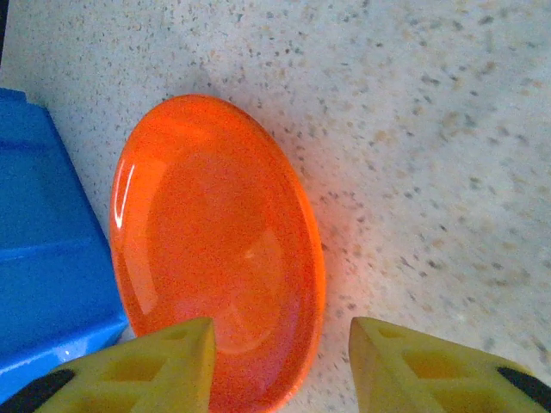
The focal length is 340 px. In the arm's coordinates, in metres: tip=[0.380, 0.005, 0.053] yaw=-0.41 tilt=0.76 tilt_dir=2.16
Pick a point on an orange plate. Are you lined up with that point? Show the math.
Orange plate: at (215, 249)
Spot straight below the gripper: (353, 294)
Error right in the image ≈ -0.070 m
Error up in the image ≈ 0.010 m
Image right, in the arm's axes = (cos(yaw), sin(yaw)) = (cos(-0.41), sin(-0.41)) = (0.917, -0.399)
Image up, in the arm's axes = (-sin(yaw), cos(yaw)) = (0.399, 0.917)
Move = error right * image right + error up * image up = -0.070 * (0.917, -0.399) + 0.010 * (0.399, 0.917) = (-0.060, 0.037) m
Target = tip + move = (0.380, 0.005) + (-0.060, 0.037) = (0.320, 0.042) m
Distance to move = sqrt((-0.060)^2 + 0.037^2) = 0.070 m
Lined up (within 0.02 m)? 0.070 >= 0.02, so no
